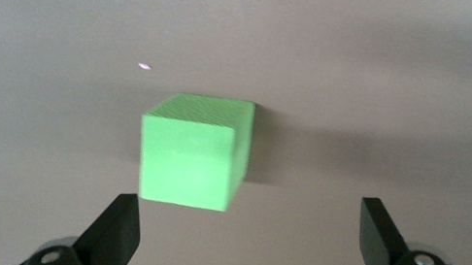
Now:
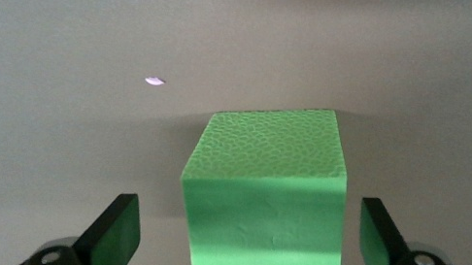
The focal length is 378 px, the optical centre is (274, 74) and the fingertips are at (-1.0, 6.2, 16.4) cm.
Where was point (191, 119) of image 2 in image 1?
[164, 94]
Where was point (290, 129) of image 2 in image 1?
[220, 107]
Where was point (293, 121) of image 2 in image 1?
[224, 104]
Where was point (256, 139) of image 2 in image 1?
[197, 107]
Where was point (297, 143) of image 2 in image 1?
[219, 112]
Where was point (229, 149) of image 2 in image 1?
[177, 108]
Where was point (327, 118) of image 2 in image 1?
[246, 105]
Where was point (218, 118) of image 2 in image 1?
[178, 95]
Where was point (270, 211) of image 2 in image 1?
[191, 144]
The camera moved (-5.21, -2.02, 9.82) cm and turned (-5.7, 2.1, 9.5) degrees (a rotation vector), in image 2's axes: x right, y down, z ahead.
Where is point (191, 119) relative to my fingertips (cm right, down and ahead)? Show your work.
Match in image 1: (164, 94)
Lens distortion: small
Without the rotation = (164, 94) rotated by (5.7, -2.1, -9.5) degrees = (151, 76)
Shift in y = 76 − 119 = -43 px
Pixels from centre = 76 − 74 = 2 px
Depth = (focal length × move down − pixels from centre × move ahead) ÷ shift = (378 × (-2.02) − 2 × 9.82) ÷ (-43) = (-763.56 − 19.64) ÷ (-43) = -783.2 ÷ (-43) = 18.2 cm
Right of the camera = (x − centre x) × depth ÷ focal length = (191 − 274) × 18.2 ÷ 378 = -4.0 cm
Down from the camera = (y − centre y) × depth ÷ focal length = (119 − 74) × 18.2 ÷ 378 = 2.2 cm
From the fingertips = (right, down, depth) − fingertips = (-4.0, 2.2, 18.2) − (-1.0, 6.2, 16.4) = (-3.0, -4.0, 1.8) cm
If I closed now, would that point be between the fingertips? no
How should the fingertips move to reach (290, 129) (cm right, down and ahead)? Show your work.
Match in image 1: (220, 107)
Lens distortion: small
Without the rotation = (220, 107) rotated by (5.7, -2.1, -9.5) degrees = (209, 79)
Shift in x = 209 − 290 = -81 px
Pixels from centre = 209 − 274 = -65 px
Depth = (focal length × move right − pixels from centre × move ahead) ÷ shift = (378 × (-5.21) − (-65) × 9.82) ÷ (-81) = (-1969.38 − (-638.3)) ÷ (-81) = -1331.08 ÷ (-81) = 16.4 cm
Right of the camera = (x − centre x) × depth ÷ focal length = (290 − 274) × 16.4 ÷ 378 = 0.7 cm
Down from the camera = (y − centre y) × depth ÷ focal length = (129 − 74) × 16.4 ÷ 378 = 2.4 cm
From the fingertips = (right, down, depth) − fingertips = (0.7, 2.4, 16.4) − (-1.0, 6.2, 16.4) = (1.7, -3.8, 0.0) cm
If I closed now, would that point be between the fingertips? no
